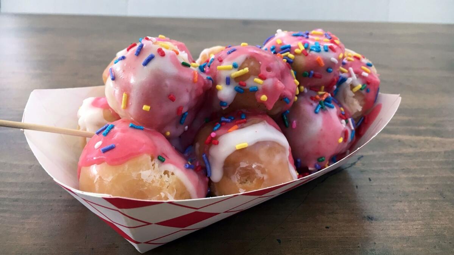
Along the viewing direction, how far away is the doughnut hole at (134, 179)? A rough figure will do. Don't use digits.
eighteen centimetres

